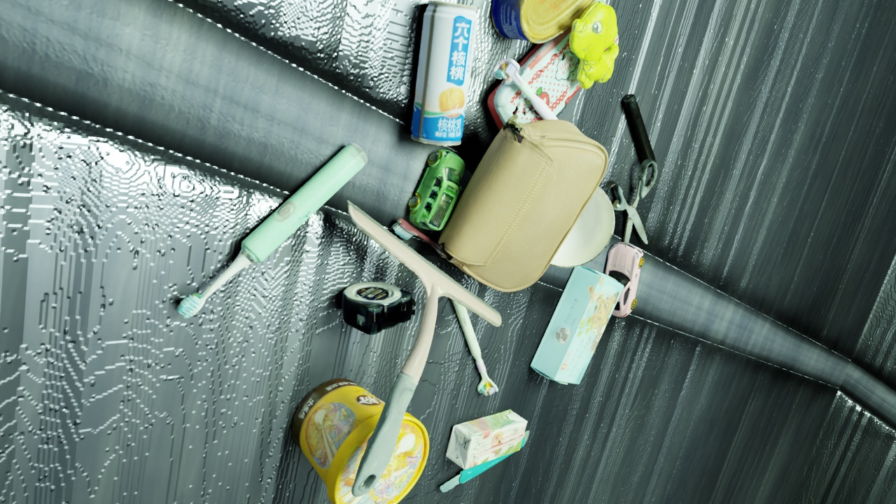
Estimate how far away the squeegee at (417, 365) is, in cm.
63.2
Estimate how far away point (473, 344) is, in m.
0.839
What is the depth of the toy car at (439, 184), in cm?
70.6
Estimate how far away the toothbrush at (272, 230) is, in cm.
59.5
